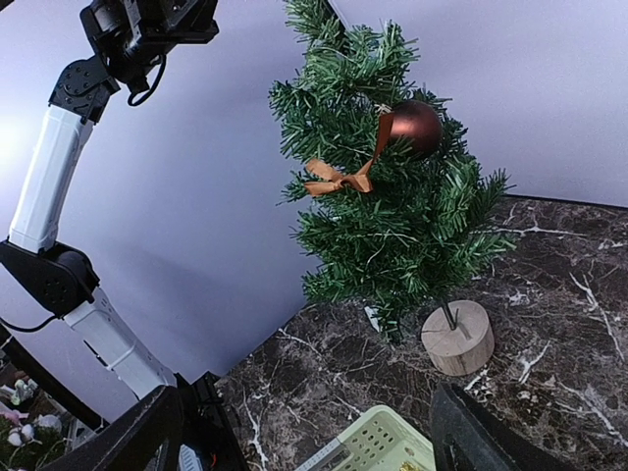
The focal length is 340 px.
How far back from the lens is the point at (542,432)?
About 25.9 centimeters

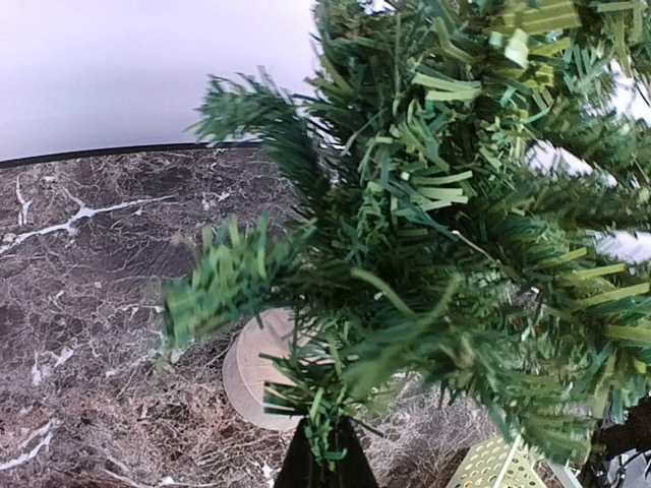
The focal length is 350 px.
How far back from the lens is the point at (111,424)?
About 20.4 centimeters

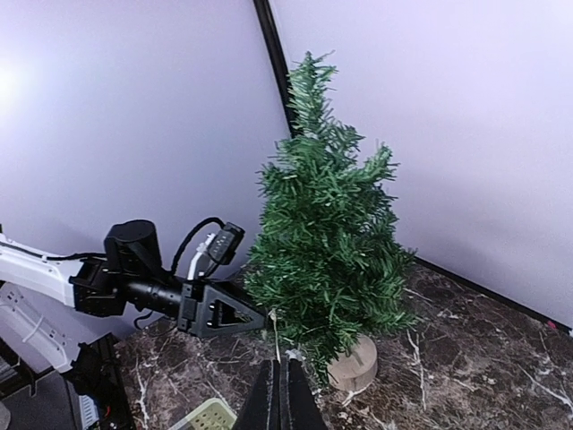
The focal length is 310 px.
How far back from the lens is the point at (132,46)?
About 56.3 centimeters

